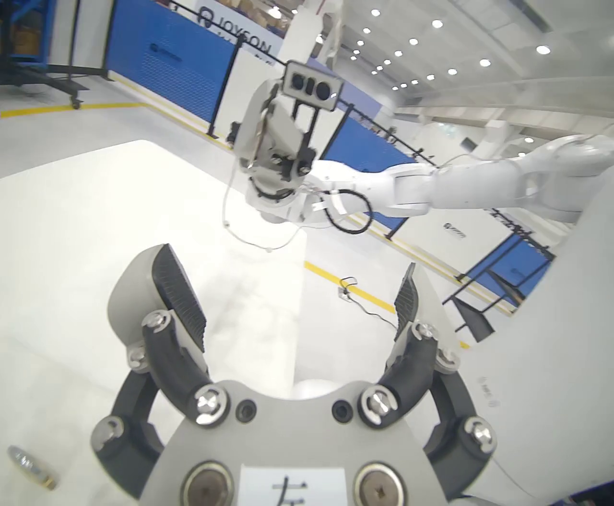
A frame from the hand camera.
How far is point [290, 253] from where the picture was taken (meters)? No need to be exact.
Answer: 0.65 m
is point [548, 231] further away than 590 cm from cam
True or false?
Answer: False
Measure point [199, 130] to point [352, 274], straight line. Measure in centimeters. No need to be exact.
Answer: 257 cm
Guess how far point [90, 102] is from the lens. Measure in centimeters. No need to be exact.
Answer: 201 cm
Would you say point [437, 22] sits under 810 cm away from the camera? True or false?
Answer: True
